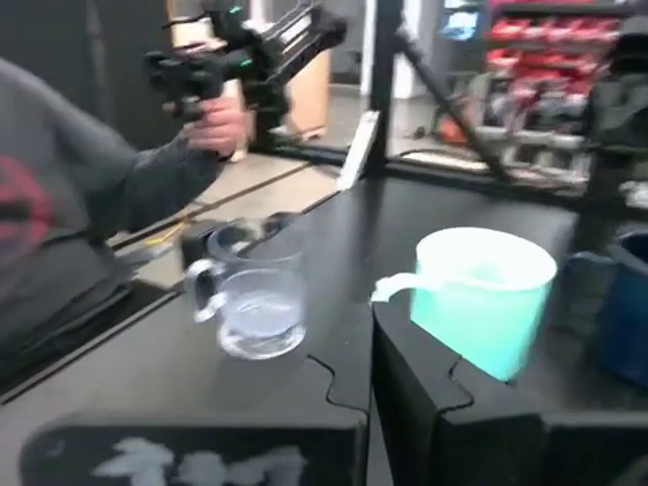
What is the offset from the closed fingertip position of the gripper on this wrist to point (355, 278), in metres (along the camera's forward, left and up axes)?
(0.332, -0.021, -0.017)

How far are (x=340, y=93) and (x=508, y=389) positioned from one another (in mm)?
5488

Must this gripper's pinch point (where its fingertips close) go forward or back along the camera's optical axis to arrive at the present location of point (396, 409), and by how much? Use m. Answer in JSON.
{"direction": "back", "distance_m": 0.031}

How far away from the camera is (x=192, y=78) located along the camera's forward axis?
0.641m

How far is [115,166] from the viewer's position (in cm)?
79.9

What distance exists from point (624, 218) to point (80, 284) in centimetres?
84.5

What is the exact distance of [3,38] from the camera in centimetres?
183.4

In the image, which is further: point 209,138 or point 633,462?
point 209,138

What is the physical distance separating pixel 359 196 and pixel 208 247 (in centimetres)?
38.2

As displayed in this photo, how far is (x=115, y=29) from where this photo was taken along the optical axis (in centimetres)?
226.1

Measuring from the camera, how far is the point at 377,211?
613 millimetres

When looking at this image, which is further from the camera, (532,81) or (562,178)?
(532,81)

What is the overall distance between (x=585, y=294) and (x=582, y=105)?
0.206 metres

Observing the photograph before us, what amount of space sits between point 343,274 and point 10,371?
507 mm

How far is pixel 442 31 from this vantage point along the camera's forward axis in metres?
4.291

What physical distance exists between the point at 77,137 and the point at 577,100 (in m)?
0.745

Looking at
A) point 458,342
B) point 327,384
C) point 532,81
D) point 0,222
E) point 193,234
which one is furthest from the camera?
point 532,81

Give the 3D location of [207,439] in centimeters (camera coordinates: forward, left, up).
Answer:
(3.5, 0.9, -1.6)

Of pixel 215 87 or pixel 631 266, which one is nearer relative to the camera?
pixel 631 266

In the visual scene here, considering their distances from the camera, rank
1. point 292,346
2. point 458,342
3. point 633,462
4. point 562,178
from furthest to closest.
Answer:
point 562,178 > point 292,346 > point 458,342 > point 633,462

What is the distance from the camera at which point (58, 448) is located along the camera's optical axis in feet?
0.115

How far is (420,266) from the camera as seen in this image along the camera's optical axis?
0.301 meters

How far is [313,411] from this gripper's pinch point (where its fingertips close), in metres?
0.054

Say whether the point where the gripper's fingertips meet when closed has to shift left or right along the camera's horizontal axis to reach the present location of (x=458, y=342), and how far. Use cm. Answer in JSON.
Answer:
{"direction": "right", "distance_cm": 8.0}

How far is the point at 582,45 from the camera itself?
1.822 metres

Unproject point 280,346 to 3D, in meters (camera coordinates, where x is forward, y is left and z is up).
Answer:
(0.342, 0.034, -0.081)

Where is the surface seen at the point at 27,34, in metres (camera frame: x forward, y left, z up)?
(1.912, 1.306, 0.919)
